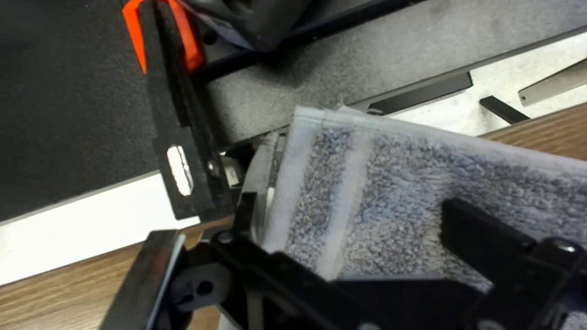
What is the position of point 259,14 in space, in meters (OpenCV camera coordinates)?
(-0.017, -0.071, 0.156)

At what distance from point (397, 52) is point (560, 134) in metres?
0.090

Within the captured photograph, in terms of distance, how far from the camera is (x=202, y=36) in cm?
18.8

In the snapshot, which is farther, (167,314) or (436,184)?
(436,184)

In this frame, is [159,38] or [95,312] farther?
[95,312]

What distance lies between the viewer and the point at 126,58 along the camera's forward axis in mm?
197

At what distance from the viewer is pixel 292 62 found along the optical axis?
0.188 m

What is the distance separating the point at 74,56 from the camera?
20.1 centimetres

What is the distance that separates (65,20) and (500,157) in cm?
24.9

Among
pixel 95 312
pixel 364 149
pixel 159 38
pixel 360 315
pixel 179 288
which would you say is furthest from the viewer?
pixel 95 312

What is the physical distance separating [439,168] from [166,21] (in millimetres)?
158

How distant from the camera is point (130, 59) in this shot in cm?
19.6

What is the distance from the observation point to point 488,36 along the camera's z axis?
0.573ft

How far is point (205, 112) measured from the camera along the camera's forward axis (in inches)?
7.66

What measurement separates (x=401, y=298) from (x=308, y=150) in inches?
3.11

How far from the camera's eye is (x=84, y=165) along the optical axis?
0.199m

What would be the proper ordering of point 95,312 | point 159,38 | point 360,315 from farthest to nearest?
1. point 95,312
2. point 159,38
3. point 360,315

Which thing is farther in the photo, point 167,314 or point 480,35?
point 480,35

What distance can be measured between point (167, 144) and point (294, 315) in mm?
113

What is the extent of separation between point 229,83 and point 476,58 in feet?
0.437

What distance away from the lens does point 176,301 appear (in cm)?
10.6

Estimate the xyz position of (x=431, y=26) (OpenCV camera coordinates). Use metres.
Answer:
(0.072, -0.074, 0.178)

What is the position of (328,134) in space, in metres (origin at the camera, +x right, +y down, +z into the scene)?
(0.015, -0.014, 0.151)
